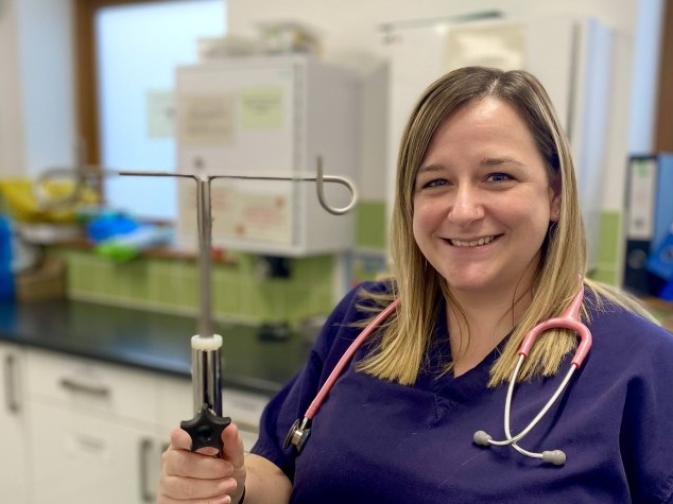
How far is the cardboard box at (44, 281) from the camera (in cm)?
292.0
